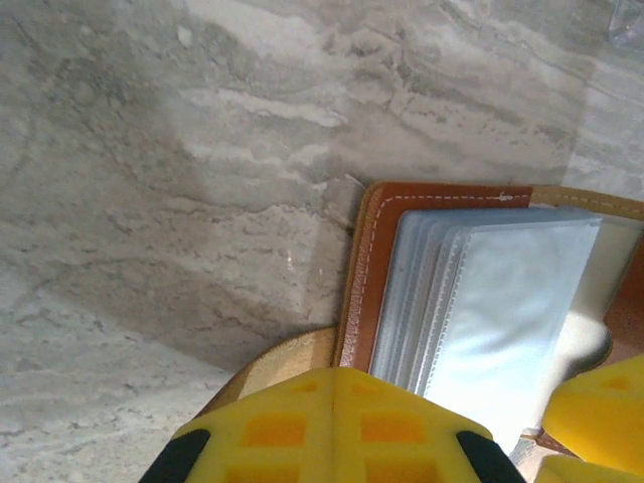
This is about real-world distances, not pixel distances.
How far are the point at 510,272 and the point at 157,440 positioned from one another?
0.336ft

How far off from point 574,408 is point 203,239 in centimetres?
9.8

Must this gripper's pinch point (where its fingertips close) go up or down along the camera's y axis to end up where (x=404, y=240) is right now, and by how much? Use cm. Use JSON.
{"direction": "up", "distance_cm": 3.5}

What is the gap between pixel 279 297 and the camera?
97 mm

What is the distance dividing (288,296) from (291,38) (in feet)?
0.188

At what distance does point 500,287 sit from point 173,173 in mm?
88

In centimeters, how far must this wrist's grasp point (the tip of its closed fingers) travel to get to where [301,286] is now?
2.6

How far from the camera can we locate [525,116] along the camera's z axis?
4.26 inches

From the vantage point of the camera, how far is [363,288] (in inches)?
3.98

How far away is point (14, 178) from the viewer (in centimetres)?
6.6

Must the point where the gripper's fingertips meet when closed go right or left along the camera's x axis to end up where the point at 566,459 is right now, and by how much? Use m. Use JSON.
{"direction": "right", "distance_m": 0.047}

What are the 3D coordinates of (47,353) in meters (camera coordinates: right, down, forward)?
(-0.057, 0.023, 0.079)

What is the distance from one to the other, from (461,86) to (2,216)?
99mm

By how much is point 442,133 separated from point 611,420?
79 millimetres

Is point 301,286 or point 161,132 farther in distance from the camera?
point 301,286

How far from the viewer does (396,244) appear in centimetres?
9.9

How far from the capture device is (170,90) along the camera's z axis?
70mm

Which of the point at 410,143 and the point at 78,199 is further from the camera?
the point at 410,143

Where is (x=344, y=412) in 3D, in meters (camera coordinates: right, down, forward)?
(0.003, 0.030, 0.069)

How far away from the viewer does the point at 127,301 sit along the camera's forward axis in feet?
0.268

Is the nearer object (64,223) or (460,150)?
(64,223)

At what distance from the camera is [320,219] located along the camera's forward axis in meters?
0.094

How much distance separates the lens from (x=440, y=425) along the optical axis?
6.4cm

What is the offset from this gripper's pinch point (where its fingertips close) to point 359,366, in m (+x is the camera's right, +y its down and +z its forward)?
(0.008, 0.000, 0.018)

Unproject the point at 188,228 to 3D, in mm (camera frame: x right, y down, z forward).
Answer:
(-28, -3, 81)
